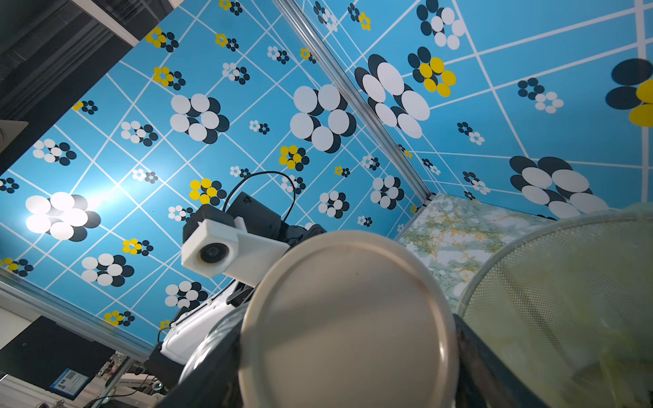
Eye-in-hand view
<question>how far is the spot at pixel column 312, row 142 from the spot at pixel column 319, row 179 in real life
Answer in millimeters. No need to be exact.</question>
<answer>around 126 millimetres</answer>
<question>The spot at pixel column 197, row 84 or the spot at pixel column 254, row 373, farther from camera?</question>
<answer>the spot at pixel column 197, row 84</answer>
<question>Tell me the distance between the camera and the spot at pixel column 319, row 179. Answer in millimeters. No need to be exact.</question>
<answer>around 826 millimetres</answer>
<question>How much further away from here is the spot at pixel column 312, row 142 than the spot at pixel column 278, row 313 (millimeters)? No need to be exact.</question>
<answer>around 714 millimetres</answer>
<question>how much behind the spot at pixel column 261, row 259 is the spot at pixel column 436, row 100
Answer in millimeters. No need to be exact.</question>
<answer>around 339 millimetres</answer>
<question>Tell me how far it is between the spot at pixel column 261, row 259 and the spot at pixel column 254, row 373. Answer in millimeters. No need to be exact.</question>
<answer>around 135 millimetres</answer>
